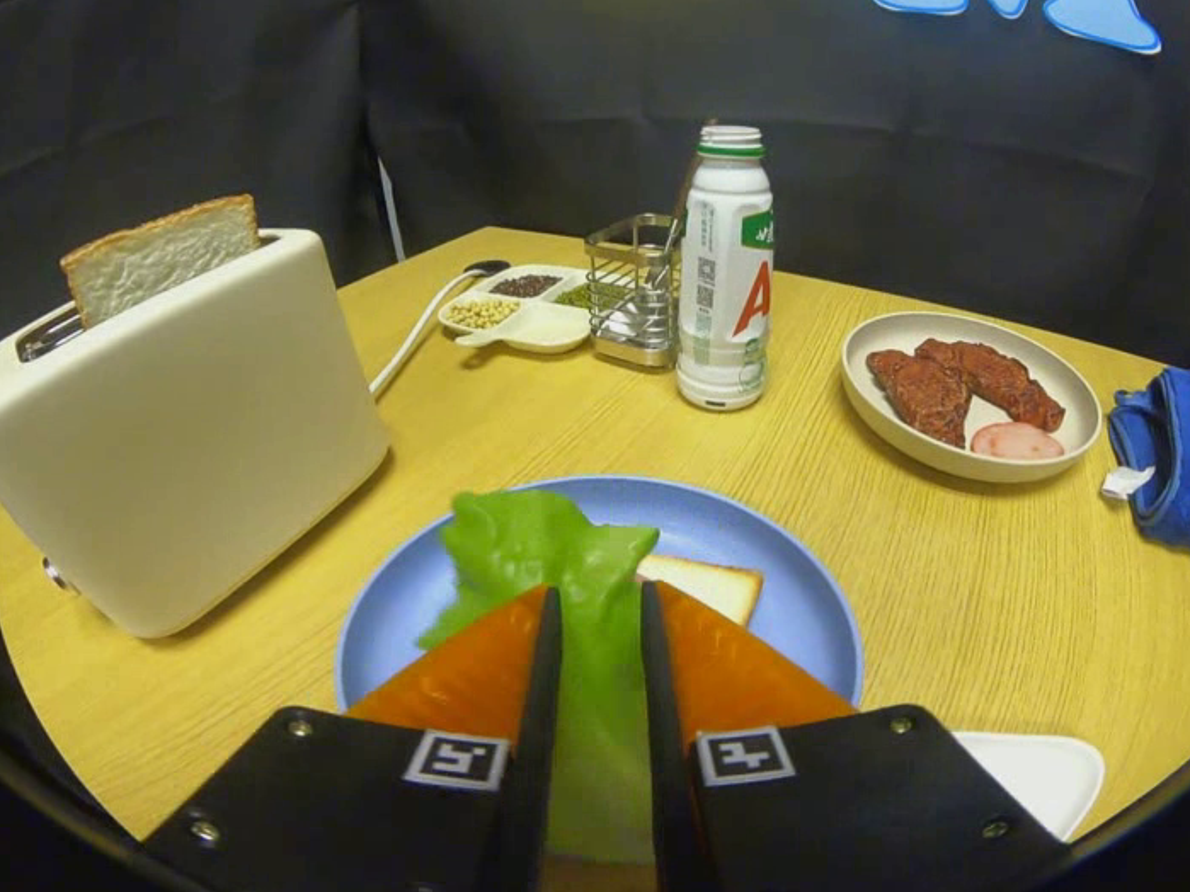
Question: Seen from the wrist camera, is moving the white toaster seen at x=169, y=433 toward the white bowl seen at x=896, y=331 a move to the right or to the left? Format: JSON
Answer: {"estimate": "right"}

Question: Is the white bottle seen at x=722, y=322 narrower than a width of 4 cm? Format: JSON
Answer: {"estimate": false}

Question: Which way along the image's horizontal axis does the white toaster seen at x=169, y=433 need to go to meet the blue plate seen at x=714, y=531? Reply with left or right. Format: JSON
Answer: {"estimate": "right"}

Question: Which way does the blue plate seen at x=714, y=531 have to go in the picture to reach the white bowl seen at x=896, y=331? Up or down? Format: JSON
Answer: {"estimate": "up"}

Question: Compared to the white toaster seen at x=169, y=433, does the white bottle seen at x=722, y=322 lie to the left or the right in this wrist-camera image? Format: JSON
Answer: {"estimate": "right"}

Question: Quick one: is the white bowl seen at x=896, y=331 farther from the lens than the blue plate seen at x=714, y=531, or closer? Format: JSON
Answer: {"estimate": "farther"}

